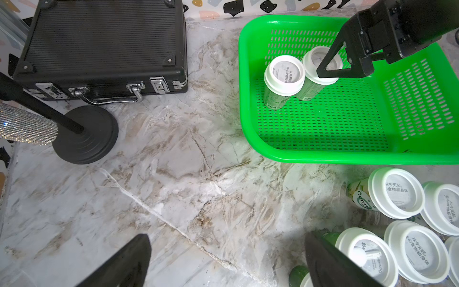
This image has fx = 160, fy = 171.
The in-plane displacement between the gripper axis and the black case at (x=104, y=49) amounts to 9 inches left and 4 inches up.
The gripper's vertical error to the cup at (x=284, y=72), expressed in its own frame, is 3 inches up.
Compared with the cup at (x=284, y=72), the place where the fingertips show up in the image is lower.
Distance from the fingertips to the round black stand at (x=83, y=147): 13 inches.
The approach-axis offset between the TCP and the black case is 11 inches.
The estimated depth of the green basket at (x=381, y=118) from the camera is 14 inches.
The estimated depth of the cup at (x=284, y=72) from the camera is 11 inches.
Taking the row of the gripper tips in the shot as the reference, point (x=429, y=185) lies above it.
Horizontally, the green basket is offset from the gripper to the right.
